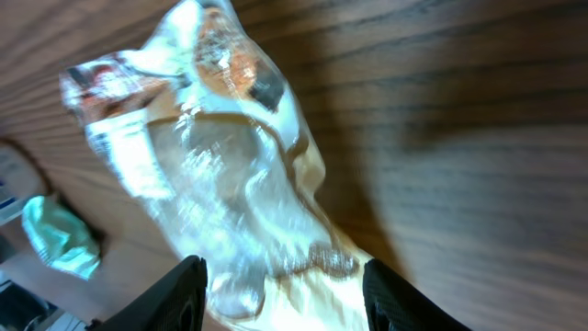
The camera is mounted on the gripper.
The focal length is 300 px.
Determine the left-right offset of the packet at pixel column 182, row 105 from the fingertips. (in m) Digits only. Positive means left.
+0.04
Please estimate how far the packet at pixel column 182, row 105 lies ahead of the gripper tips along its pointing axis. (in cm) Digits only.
4
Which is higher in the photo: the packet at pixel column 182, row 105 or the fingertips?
the packet at pixel column 182, row 105
